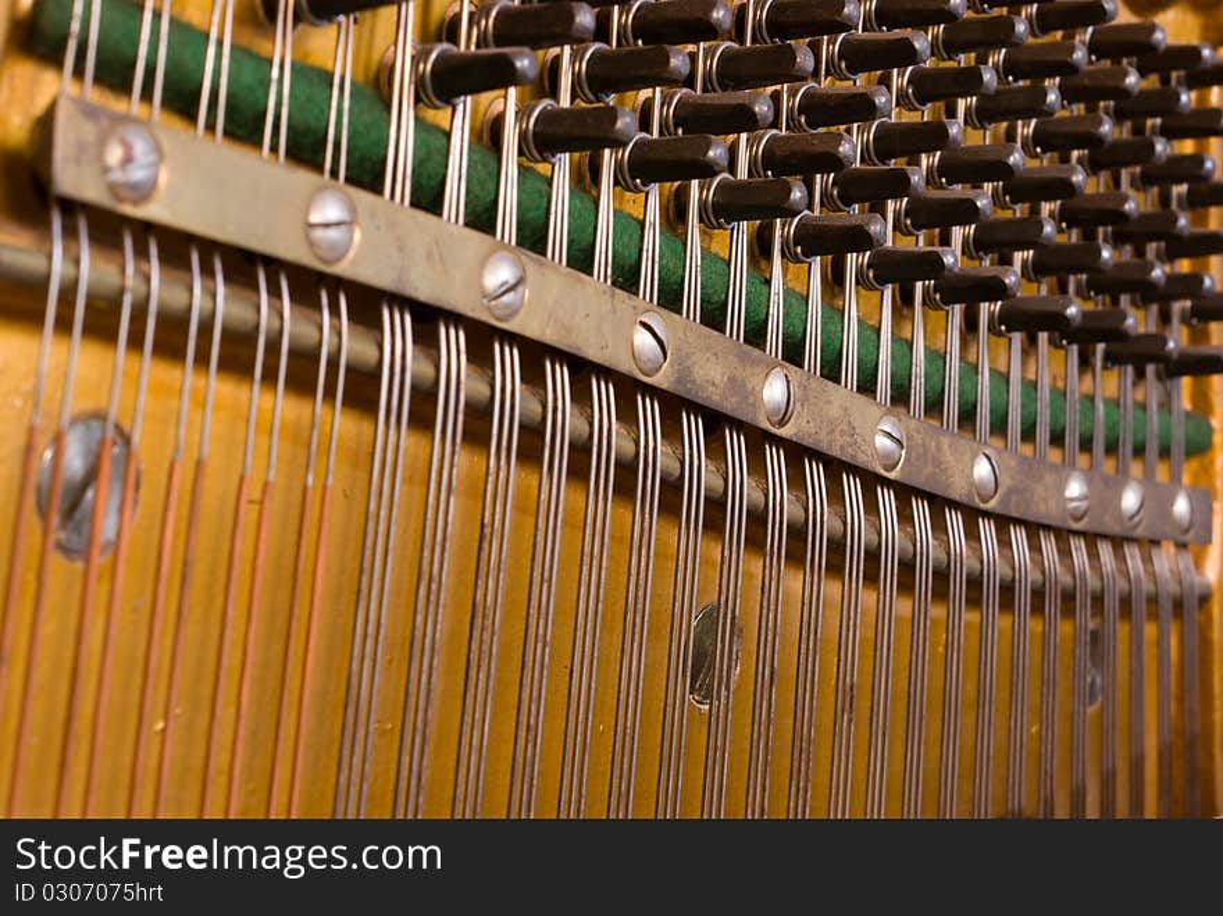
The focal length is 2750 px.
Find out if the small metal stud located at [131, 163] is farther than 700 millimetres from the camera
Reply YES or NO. NO.
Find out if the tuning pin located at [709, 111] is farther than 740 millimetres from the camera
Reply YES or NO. NO.
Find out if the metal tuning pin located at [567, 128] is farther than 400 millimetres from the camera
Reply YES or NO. YES.
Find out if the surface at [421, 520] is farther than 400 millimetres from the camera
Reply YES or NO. YES.
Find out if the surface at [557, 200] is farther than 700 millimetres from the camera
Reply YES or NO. NO.
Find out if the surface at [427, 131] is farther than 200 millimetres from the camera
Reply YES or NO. YES.
